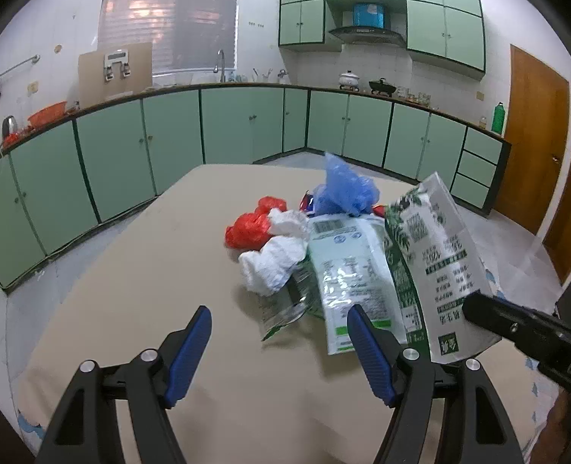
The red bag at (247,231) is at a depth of 0.238 meters.
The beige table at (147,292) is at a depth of 0.203 meters.
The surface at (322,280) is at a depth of 0.180 meters.
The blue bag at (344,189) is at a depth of 0.227 meters.
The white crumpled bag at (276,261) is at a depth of 0.189 meters.
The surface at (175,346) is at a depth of 0.074 meters.
